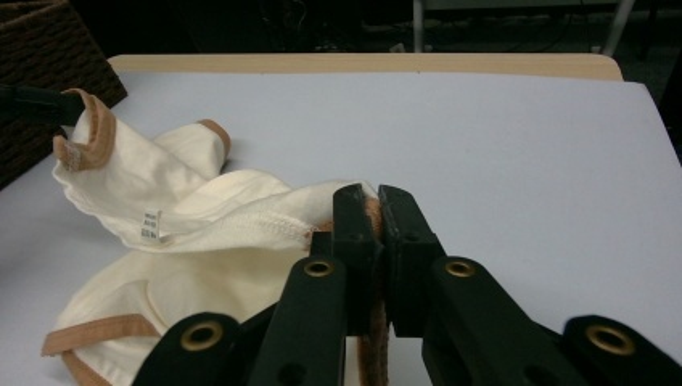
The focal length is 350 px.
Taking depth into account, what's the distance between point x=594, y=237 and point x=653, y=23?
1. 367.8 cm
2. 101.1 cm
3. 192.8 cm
3
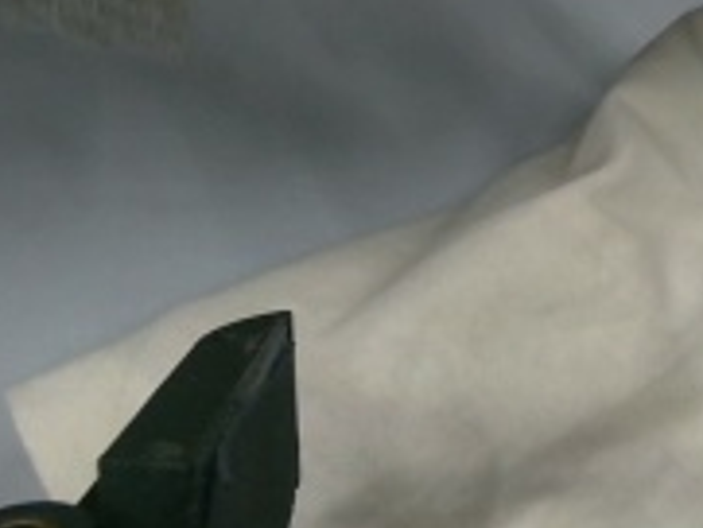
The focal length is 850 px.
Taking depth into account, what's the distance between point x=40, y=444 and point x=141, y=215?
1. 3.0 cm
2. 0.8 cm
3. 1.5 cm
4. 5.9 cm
4
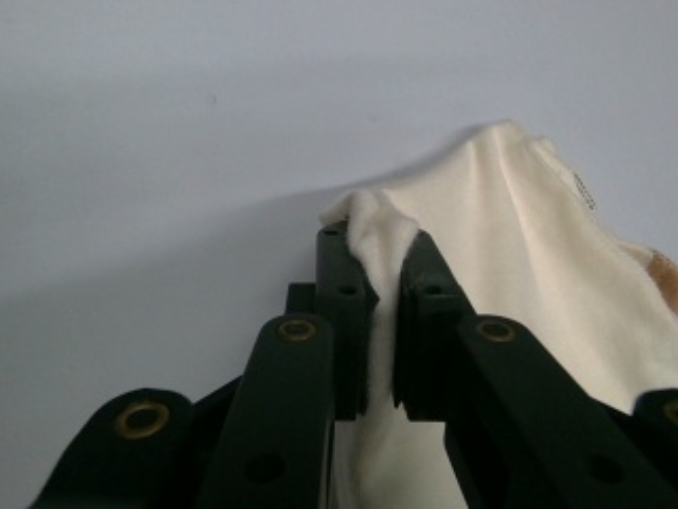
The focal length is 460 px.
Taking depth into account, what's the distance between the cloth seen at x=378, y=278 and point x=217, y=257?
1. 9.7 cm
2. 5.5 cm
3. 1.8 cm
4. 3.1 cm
2
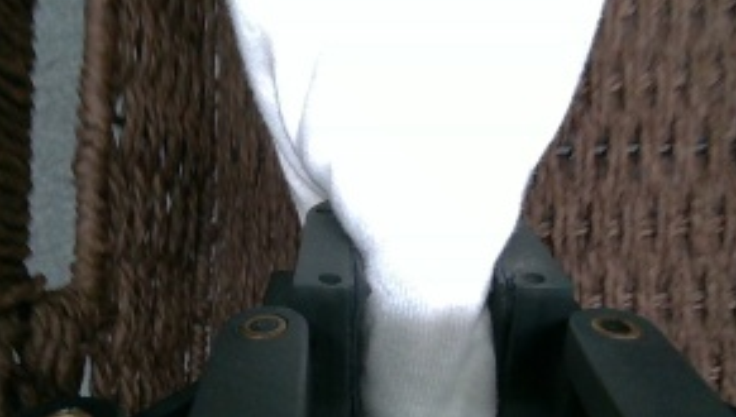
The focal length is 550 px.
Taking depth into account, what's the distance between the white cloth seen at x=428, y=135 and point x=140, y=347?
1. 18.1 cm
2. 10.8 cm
2
